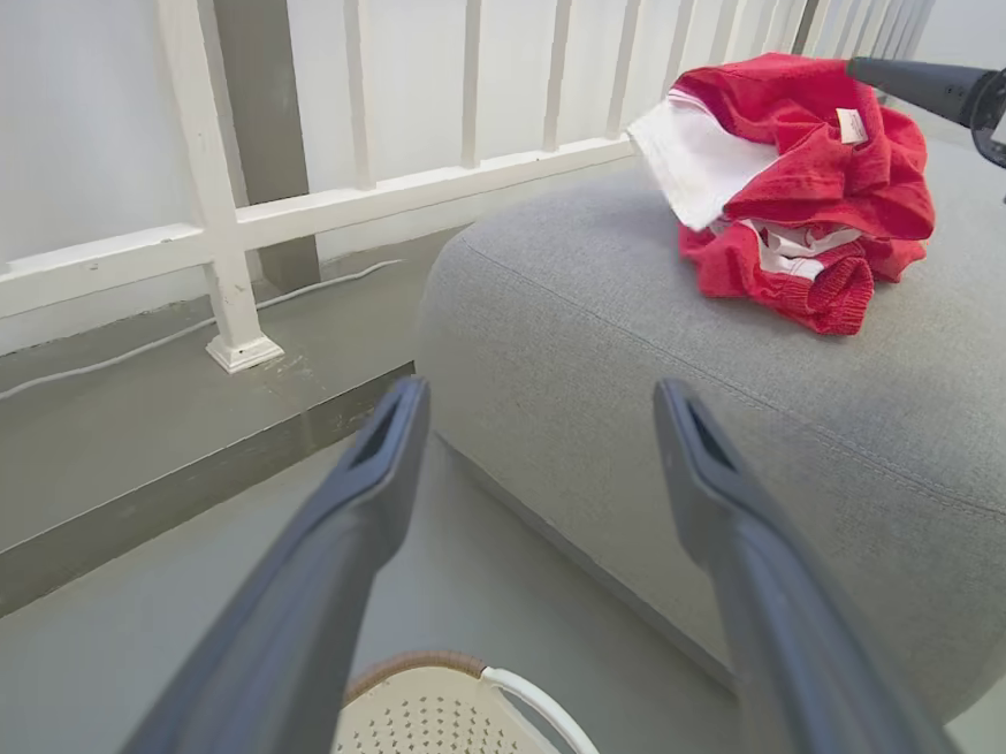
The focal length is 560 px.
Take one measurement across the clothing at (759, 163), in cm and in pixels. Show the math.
Physical size ≈ 23.4 cm
Edges: (673, 87), (890, 281)
Apparent size = sqrt((890 - 673)^2 + (281 - 87)^2) = 291 px
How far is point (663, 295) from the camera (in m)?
0.432
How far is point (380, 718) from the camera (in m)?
0.383
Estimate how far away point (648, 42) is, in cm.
125.7
